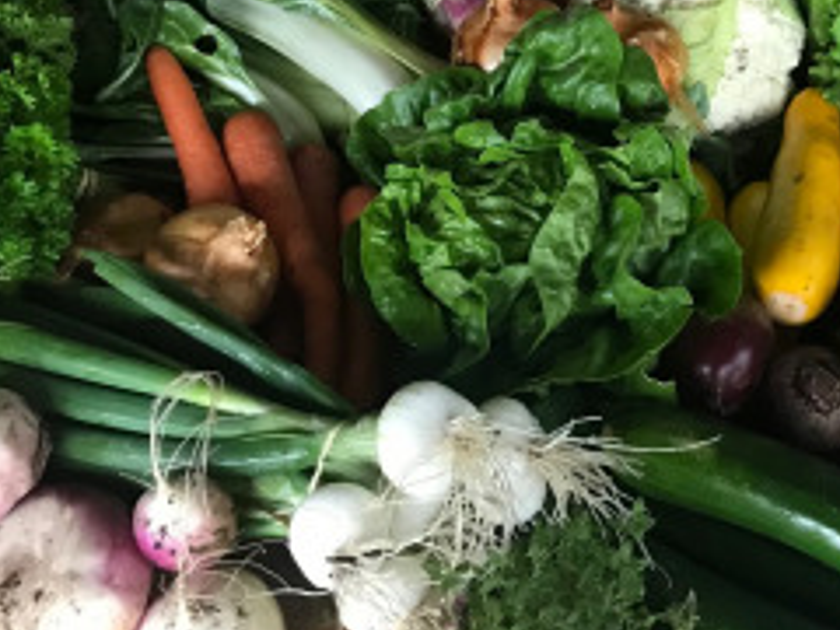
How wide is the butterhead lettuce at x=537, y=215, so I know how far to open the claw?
20.1 cm
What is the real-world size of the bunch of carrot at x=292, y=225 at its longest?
21.6 cm
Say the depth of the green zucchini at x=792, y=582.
88.1 cm
